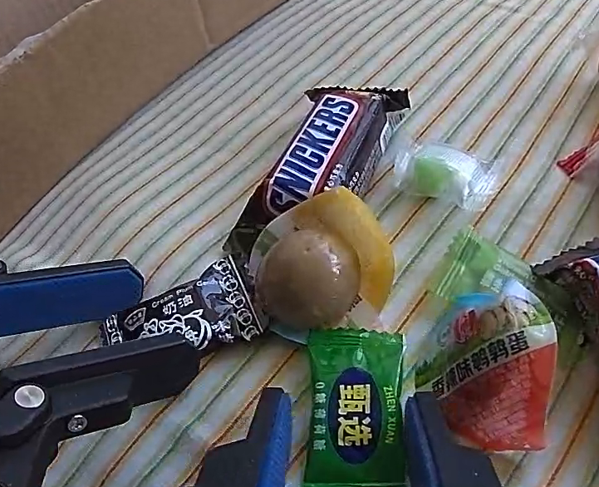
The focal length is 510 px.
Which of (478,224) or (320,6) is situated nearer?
(478,224)

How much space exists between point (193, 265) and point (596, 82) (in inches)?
7.23

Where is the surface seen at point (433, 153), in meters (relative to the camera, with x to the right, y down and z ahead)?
(0.043, -0.029, 0.159)

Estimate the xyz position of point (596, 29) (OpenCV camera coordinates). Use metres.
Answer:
(0.149, -0.114, 0.215)

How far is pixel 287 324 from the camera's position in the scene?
13.7 centimetres

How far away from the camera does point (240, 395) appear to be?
13.4 centimetres

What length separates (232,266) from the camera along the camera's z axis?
0.153 meters

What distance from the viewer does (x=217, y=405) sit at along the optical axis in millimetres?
133

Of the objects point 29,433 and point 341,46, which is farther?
point 341,46

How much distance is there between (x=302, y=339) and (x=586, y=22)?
223 mm

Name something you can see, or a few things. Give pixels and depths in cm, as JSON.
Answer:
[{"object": "green candy", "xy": [355, 417], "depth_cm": 11.7}]

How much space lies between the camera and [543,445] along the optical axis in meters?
0.105

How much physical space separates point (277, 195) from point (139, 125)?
104 mm

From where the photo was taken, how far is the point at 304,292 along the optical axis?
0.435ft

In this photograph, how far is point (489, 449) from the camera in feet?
0.356

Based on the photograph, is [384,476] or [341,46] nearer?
[384,476]

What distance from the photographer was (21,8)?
29.3 centimetres

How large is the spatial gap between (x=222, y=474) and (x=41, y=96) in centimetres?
16.5
